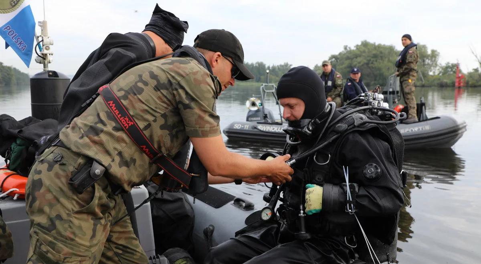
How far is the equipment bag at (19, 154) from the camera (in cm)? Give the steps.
Edge pixels: (27, 140), (13, 171)
Actual size ≈ 23.8 cm
Apparent size = sqrt((27 - 13)^2 + (171 - 140)^2) = 34 px
Focal length ≈ 390 px
Depth = focal length * actual size / apparent size = 390 * 23.8 / 34 = 273.0 cm
